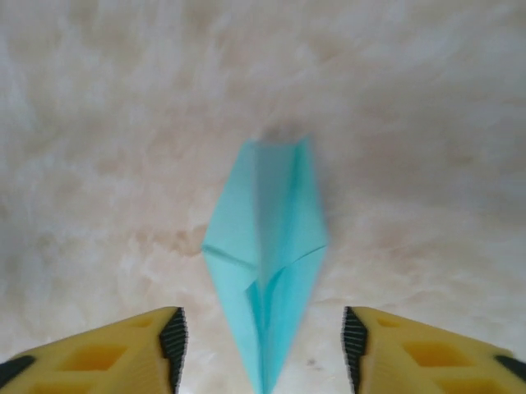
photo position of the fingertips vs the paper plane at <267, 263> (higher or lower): Lower.
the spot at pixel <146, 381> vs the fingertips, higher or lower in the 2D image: Lower.
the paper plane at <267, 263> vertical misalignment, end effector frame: 8cm down.
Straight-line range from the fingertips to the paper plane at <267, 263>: 16cm.
